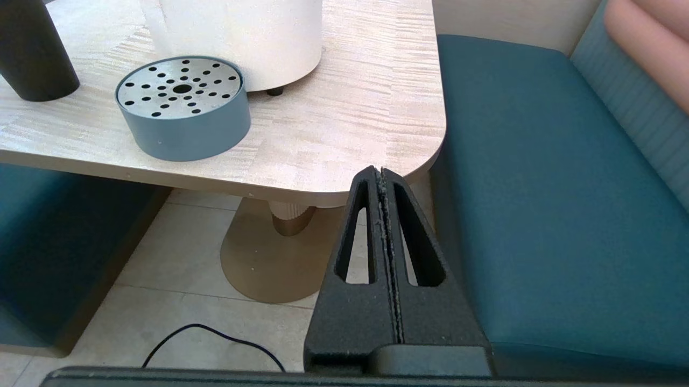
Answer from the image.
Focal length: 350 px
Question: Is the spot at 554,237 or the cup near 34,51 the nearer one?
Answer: The cup near 34,51

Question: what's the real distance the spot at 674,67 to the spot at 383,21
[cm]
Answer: Roughly 77.0 cm

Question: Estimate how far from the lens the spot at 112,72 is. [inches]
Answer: Roughly 17.8 in

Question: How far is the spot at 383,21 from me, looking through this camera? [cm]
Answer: Roughly 58.7 cm

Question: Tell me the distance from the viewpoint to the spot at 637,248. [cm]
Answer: Roughly 64.9 cm

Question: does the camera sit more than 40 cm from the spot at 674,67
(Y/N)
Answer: Y

